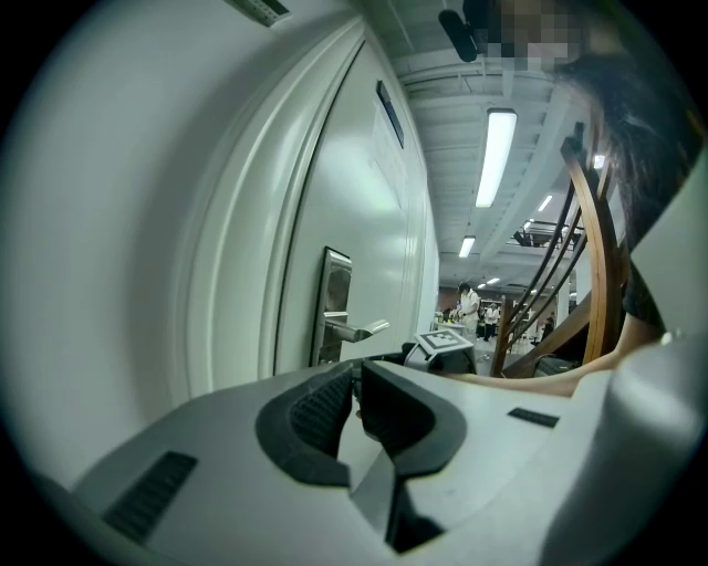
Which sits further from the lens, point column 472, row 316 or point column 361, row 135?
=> point column 472, row 316
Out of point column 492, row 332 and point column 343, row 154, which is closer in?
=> point column 343, row 154
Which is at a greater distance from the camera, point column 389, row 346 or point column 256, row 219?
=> point column 389, row 346
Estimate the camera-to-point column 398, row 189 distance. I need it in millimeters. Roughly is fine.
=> 557
